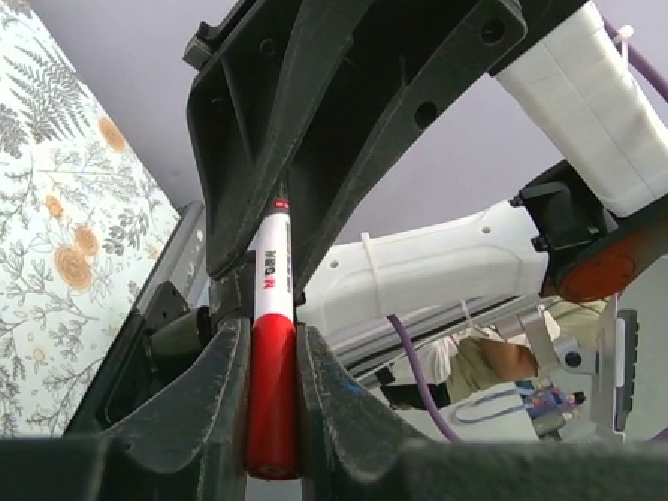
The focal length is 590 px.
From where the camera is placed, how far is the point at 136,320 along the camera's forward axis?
50.2 cm

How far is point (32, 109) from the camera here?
0.502m

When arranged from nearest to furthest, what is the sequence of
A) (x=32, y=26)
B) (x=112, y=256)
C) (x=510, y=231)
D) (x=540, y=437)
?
(x=510, y=231), (x=112, y=256), (x=32, y=26), (x=540, y=437)

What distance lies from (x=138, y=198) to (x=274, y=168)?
1.562ft

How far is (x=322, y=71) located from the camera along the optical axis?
0.584 feet

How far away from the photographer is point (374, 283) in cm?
44.6

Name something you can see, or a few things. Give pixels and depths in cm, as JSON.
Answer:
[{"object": "marker", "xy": [269, 277], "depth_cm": 15.5}]

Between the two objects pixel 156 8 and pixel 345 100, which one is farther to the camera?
pixel 156 8

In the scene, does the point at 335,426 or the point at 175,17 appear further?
the point at 175,17

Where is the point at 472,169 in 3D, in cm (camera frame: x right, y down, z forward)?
(16.7, -9.8, 73.2)

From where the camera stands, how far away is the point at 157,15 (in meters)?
0.635

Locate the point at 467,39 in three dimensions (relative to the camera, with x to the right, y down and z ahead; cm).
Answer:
(4.2, -6.7, 19.1)

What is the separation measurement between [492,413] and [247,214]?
248.9 cm

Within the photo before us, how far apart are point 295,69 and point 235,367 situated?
10.1 centimetres

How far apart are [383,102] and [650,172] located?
28.2 cm

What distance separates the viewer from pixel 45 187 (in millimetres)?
471

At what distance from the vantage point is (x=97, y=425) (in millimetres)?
405

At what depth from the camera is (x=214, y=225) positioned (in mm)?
192
